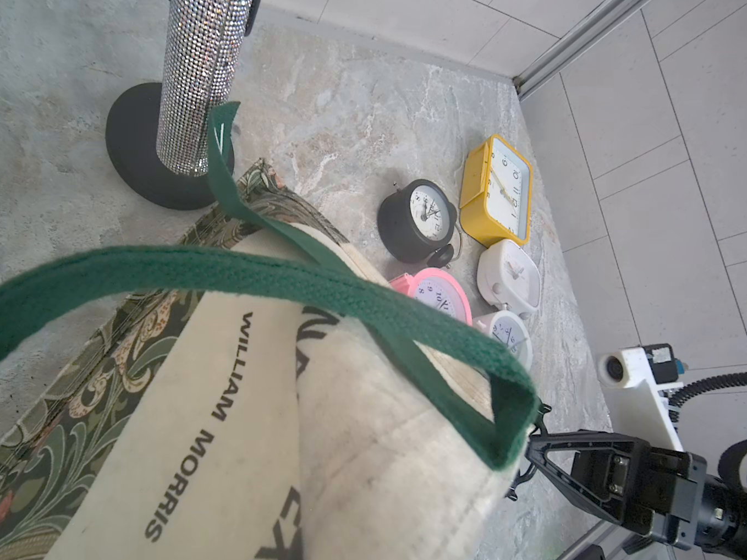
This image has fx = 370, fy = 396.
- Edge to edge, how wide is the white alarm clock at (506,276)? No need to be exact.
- Approximately 11 cm
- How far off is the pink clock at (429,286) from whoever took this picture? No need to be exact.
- Approximately 45 cm
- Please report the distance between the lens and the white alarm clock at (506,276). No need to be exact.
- Approximately 51 cm
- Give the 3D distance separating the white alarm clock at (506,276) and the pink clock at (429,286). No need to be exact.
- Approximately 14 cm
